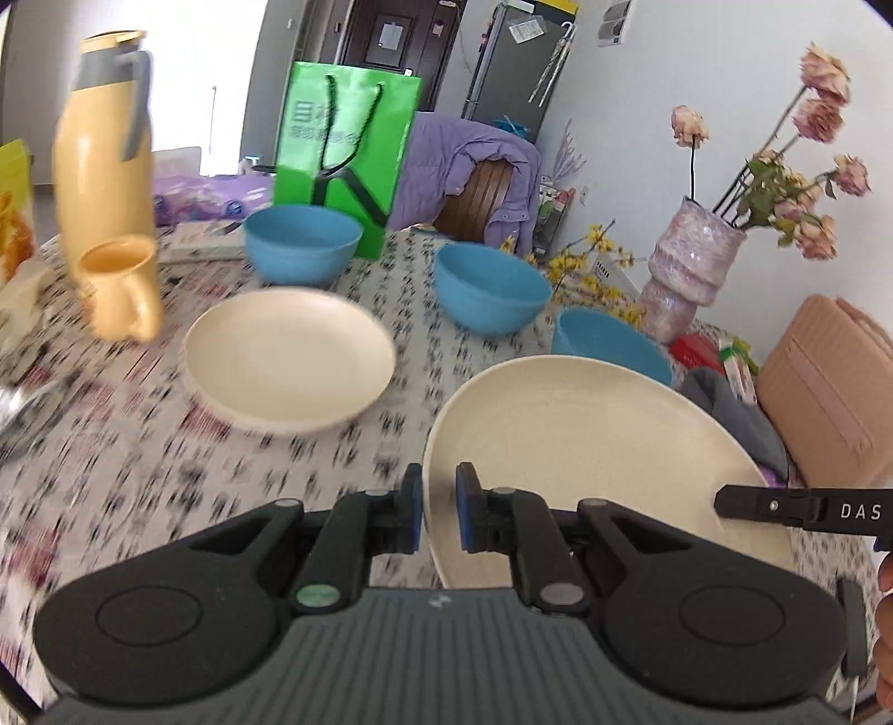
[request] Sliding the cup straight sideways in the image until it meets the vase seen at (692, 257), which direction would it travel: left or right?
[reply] Right
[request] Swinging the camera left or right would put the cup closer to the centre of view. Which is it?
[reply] Left
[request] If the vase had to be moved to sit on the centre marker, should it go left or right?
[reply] Left
